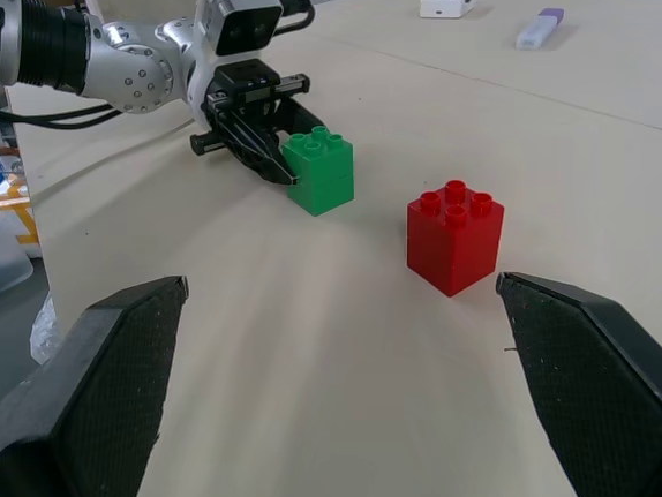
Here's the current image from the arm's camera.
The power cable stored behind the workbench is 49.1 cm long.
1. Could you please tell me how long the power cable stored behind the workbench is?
The power cable stored behind the workbench is 49.1 cm long.
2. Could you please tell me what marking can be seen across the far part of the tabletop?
A thin, reddish-brown line runs across the far part of the tabletop.
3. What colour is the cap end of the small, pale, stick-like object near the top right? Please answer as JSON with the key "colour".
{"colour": "purple"}
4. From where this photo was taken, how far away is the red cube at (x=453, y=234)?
19.6cm.
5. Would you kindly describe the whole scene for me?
A red toy block and a green toy block with round studs sit on a pale tabletop. A second robot arm reaches in from the upper left, with its black gripper at the green block. Two dark gripper fingers frame the view in the foreground.
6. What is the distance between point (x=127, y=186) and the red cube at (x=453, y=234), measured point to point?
25.2cm.
